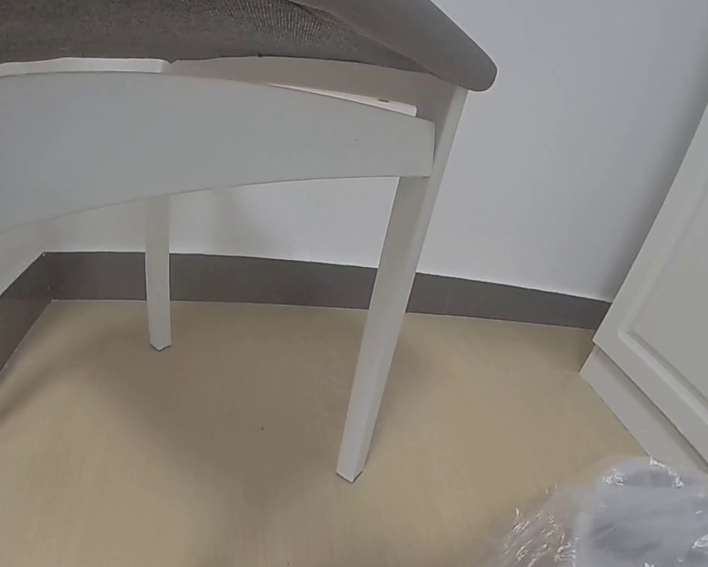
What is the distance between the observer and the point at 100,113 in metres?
0.099

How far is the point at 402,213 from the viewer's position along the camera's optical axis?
31.5cm

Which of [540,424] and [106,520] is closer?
[106,520]

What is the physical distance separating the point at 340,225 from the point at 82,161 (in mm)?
659

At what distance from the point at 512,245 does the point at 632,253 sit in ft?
1.216

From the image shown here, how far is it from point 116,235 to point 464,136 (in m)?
0.632

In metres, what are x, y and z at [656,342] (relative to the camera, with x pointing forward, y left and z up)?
(0.573, -0.526, -0.079)

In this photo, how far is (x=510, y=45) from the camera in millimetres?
638

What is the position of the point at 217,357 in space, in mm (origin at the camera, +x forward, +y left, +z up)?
(615, 216, -109)

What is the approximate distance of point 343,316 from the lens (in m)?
0.791

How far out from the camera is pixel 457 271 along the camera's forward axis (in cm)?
83.4

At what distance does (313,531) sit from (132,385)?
1.099 feet

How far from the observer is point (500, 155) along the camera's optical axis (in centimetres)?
73.1

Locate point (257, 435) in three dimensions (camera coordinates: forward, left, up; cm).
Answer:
(48.2, 12.7, -18.7)

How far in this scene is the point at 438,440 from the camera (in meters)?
0.523

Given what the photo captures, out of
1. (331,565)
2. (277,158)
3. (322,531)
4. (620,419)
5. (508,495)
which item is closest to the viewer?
(277,158)

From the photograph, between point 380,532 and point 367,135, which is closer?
point 367,135

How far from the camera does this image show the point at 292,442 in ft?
1.577

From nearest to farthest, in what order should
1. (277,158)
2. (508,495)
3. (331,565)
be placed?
(277,158), (331,565), (508,495)

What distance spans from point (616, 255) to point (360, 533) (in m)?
0.898

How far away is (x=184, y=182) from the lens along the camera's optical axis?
130mm

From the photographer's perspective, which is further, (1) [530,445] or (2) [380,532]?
(1) [530,445]

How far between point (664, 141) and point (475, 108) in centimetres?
48.0
